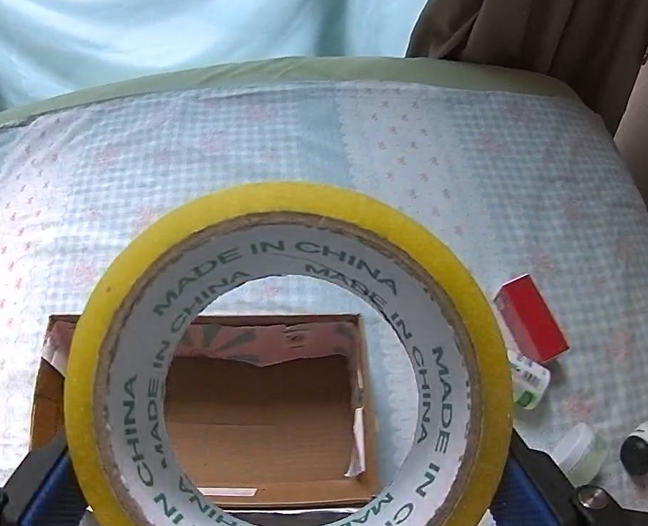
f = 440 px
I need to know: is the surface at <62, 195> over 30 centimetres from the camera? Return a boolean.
true
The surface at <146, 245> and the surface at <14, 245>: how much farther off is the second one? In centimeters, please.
about 44.3 centimetres
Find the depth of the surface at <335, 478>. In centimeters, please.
about 39.4 centimetres
